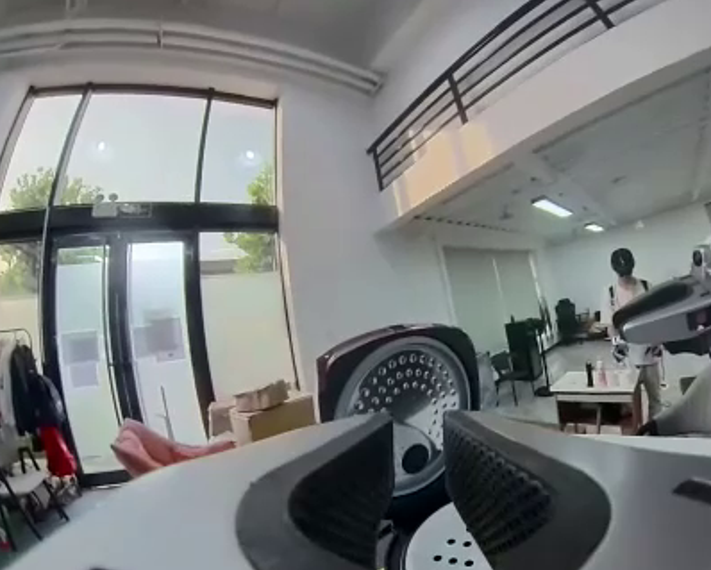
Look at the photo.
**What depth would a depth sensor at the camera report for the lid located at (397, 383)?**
approx. 0.4 m

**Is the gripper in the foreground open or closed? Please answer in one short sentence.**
The gripper is open.

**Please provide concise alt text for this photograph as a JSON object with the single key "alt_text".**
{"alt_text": "View from a robotic gripper facing an appliance with a raised lid, in a bright room with tall windows and a railed upper level."}

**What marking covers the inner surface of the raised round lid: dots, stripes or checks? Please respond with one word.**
Dots

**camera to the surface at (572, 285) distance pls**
approx. 5.1 m

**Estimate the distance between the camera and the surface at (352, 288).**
approx. 3.3 m

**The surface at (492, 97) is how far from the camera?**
approx. 2.0 m

